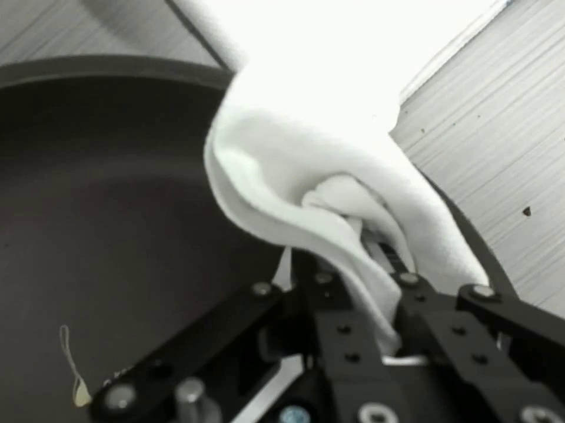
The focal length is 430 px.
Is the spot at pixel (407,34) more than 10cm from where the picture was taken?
Yes.
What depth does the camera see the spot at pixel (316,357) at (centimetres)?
10.0
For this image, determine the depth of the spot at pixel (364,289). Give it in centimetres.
13.5
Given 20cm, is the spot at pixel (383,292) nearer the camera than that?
Yes.
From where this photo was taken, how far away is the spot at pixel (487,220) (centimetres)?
21.2
